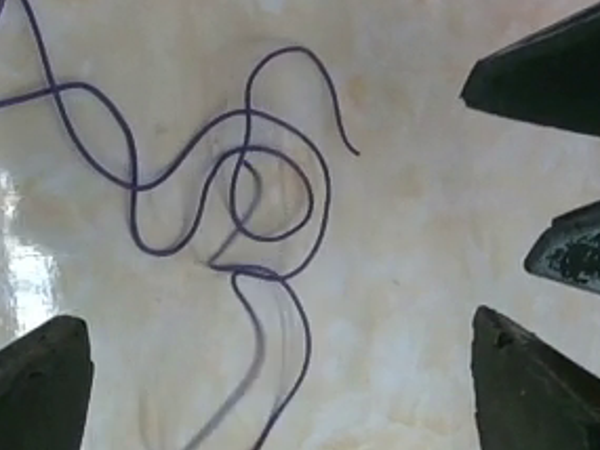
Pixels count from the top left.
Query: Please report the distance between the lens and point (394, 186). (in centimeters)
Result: 35.4
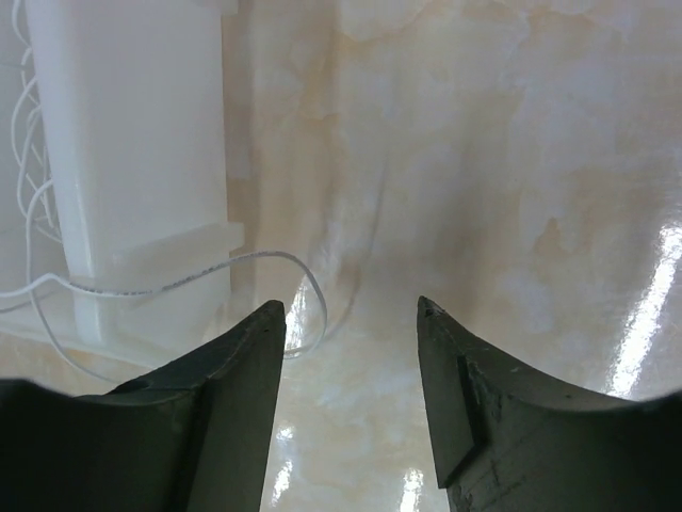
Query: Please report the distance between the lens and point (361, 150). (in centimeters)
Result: 15.5
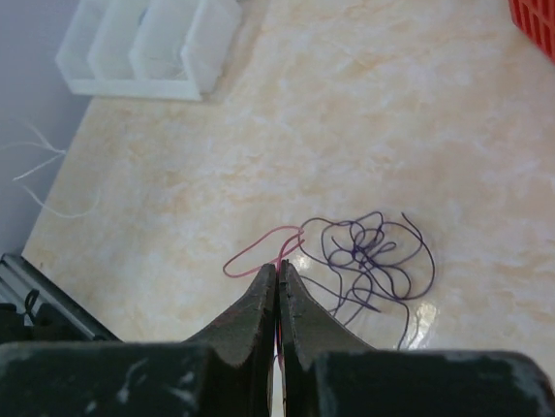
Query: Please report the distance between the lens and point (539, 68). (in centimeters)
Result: 35.4
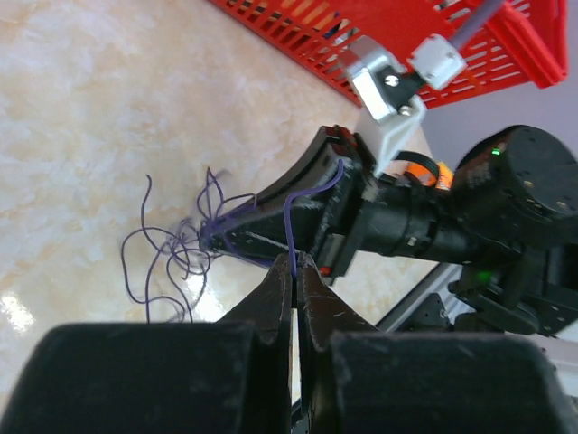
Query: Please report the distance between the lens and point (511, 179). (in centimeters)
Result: 19.0
